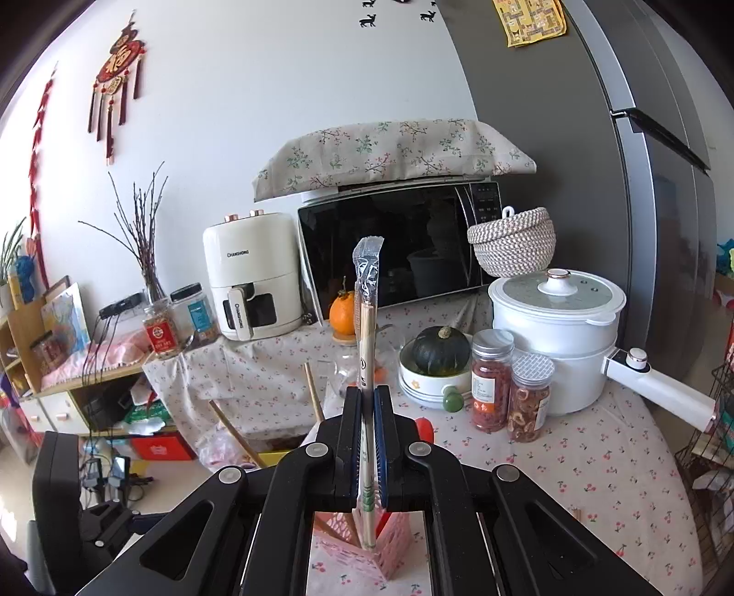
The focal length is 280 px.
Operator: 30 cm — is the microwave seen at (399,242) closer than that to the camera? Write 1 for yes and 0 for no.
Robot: 0
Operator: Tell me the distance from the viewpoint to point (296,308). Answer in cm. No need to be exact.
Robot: 67 cm
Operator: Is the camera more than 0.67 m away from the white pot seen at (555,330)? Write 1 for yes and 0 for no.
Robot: 0
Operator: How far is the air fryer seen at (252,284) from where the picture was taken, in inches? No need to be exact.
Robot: 23 in
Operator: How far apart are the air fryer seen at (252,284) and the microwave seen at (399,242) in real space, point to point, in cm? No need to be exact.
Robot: 33 cm
